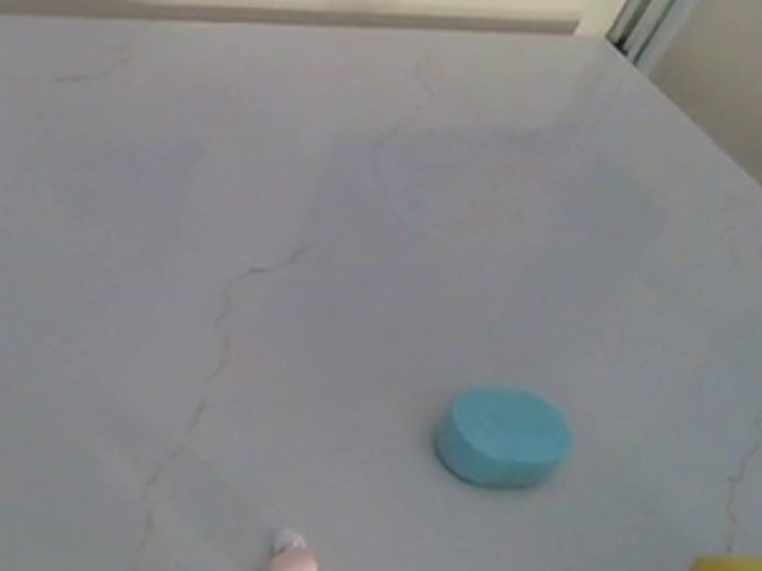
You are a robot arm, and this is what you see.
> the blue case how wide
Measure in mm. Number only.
62
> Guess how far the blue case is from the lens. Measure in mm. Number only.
432
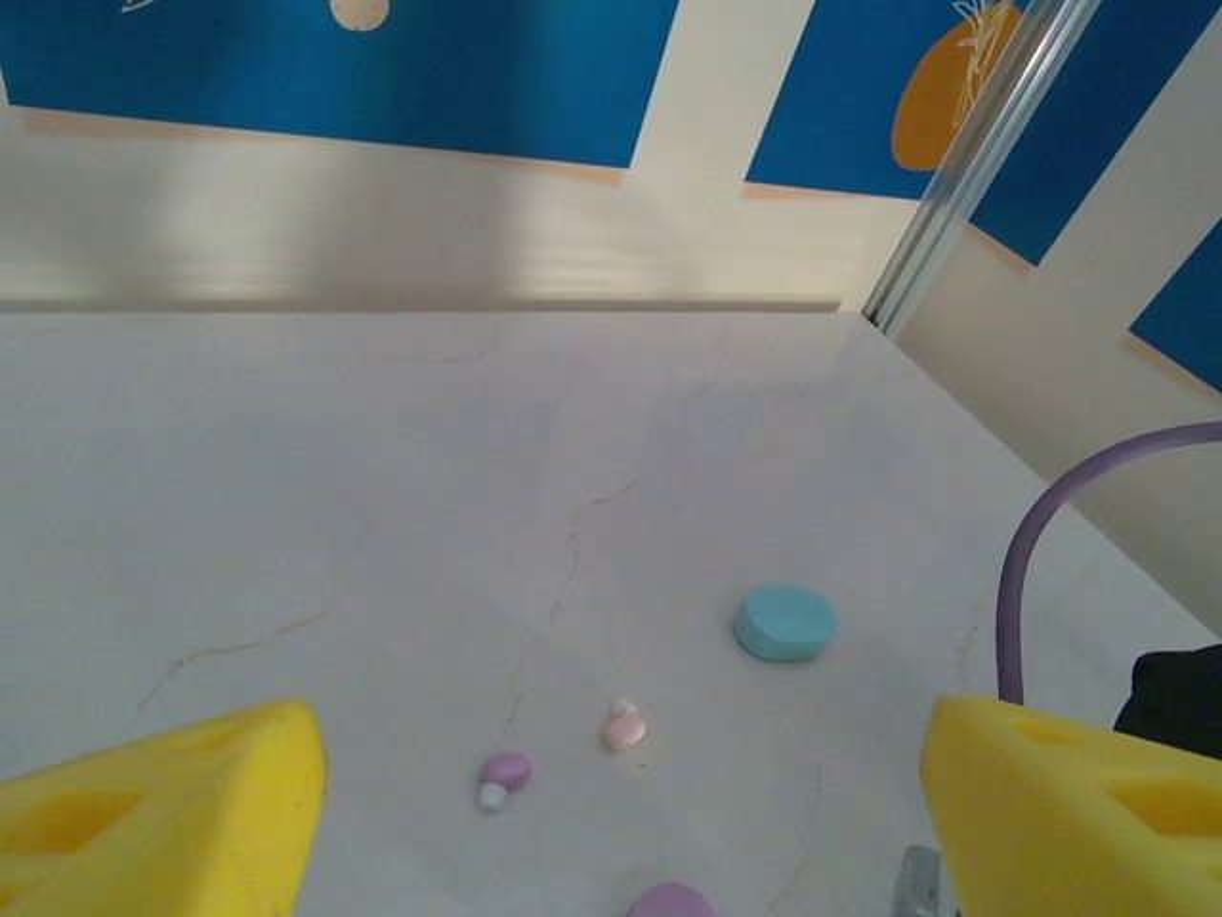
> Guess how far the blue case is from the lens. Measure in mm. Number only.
435
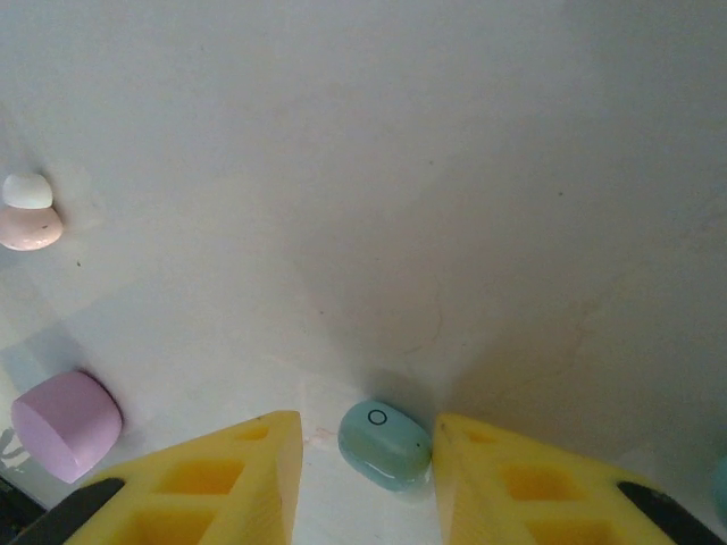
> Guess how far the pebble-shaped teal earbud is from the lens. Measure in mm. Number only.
92
